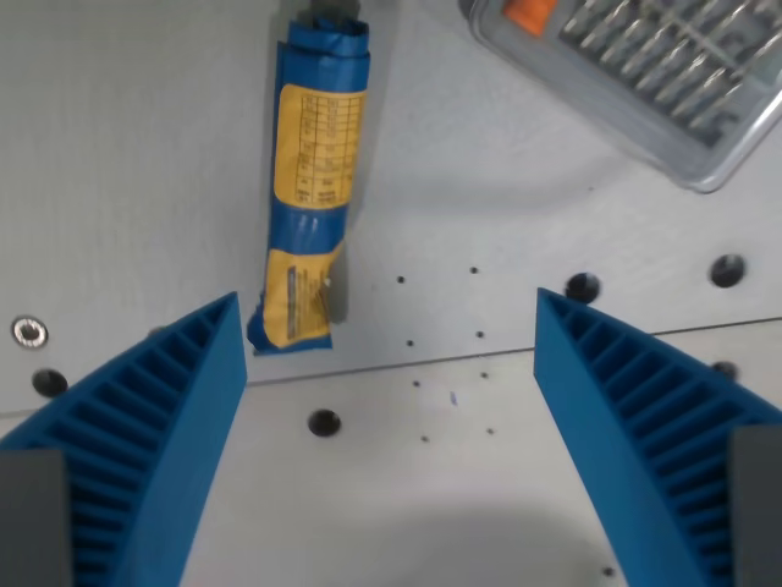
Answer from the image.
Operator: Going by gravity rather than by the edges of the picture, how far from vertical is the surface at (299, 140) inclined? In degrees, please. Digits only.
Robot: 63
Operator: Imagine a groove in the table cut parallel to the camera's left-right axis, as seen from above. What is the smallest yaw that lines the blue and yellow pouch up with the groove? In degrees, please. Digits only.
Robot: 81
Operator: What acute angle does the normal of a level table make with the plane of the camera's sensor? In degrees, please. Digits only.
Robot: 63
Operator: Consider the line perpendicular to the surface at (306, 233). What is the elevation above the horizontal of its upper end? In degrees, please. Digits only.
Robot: 87
